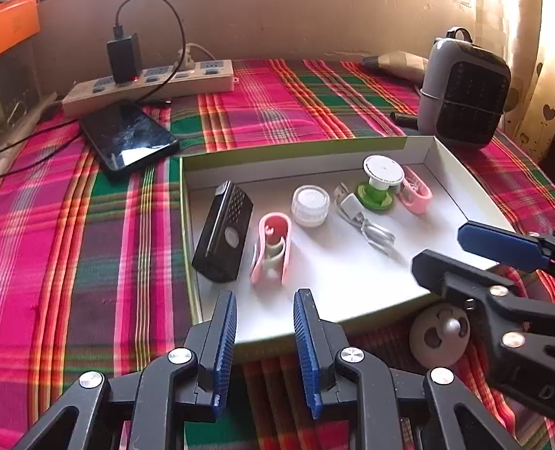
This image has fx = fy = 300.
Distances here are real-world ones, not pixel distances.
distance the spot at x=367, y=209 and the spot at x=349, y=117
Roughly 162mm
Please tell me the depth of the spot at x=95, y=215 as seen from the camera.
Roughly 213mm
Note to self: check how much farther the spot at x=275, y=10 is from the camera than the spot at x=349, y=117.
Roughly 96mm
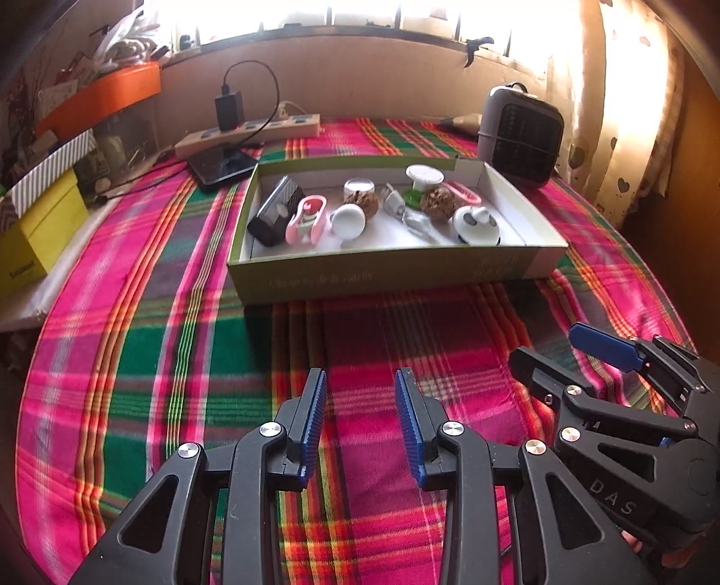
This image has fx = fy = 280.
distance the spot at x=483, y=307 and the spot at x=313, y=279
Roughly 110mm
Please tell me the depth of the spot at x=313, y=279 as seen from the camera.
Roughly 153mm
